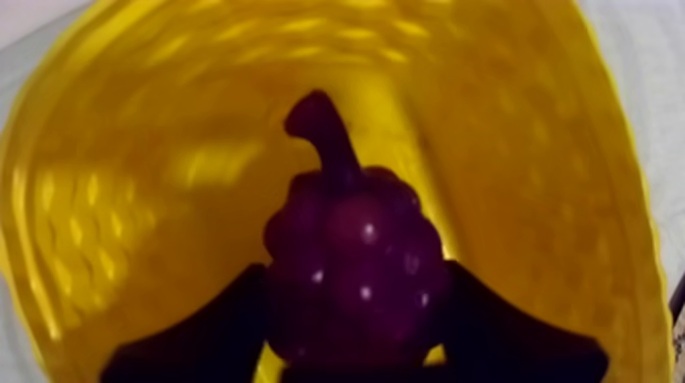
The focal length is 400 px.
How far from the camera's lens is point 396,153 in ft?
0.66

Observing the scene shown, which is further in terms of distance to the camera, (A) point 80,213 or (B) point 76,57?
(A) point 80,213

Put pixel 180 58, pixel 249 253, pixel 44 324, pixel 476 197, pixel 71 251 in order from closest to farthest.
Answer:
pixel 44 324 → pixel 71 251 → pixel 180 58 → pixel 476 197 → pixel 249 253

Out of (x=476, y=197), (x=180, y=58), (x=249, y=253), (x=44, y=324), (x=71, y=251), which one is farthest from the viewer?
(x=249, y=253)

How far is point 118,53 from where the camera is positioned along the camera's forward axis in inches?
4.77

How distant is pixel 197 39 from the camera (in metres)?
0.14

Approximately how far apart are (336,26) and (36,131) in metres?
0.13

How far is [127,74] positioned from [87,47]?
24 mm

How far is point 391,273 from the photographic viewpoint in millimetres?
104

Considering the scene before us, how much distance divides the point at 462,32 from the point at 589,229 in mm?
84

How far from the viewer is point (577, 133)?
109 millimetres

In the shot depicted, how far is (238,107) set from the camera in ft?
0.63

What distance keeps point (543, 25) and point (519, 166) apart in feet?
0.18

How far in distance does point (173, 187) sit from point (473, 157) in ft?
0.47

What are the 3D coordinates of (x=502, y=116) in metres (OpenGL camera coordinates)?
(0.060, 0.029, -0.139)

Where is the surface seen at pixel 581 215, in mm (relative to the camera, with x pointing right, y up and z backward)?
(81, -7, -116)

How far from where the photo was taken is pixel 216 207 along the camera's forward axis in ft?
0.65

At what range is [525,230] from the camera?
147 millimetres

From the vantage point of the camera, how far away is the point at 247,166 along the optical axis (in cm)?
20.0

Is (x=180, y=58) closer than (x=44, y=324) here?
No

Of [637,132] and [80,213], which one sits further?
[637,132]

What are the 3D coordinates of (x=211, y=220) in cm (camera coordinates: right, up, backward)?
(-6.7, -1.3, -19.6)

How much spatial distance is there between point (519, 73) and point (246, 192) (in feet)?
0.47
